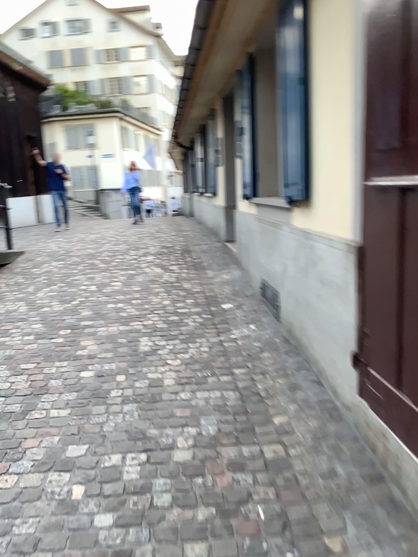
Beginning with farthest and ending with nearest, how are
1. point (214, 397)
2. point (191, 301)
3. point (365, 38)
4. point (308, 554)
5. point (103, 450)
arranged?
1. point (191, 301)
2. point (214, 397)
3. point (103, 450)
4. point (365, 38)
5. point (308, 554)

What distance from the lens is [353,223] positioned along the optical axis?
240cm

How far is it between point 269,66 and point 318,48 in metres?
1.67

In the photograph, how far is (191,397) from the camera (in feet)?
9.93

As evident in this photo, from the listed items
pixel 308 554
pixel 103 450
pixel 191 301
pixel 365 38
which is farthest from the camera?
pixel 191 301

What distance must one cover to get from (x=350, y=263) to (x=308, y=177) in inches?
31.2

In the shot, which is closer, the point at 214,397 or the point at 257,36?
the point at 214,397

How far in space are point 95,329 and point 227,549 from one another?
266 centimetres

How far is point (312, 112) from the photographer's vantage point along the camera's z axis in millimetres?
2871

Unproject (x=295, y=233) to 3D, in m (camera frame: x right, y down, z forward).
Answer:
(0.54, -0.28, 3.39)

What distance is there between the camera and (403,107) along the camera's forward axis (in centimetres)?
179

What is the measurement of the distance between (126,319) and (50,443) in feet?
6.48

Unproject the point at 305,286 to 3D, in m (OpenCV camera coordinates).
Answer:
(0.58, 0.05, 3.21)

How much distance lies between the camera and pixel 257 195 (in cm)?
472

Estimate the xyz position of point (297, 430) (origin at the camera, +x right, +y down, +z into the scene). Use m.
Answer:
(0.43, 0.74, 2.60)

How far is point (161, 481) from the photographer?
2.26 meters

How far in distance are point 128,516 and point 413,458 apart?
1.08 m

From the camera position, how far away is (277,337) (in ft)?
12.9

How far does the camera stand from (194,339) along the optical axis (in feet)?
13.0

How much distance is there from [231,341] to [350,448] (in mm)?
1606

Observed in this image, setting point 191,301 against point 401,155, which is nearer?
point 401,155

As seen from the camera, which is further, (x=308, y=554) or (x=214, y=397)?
(x=214, y=397)

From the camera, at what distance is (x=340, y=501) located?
2.06 m
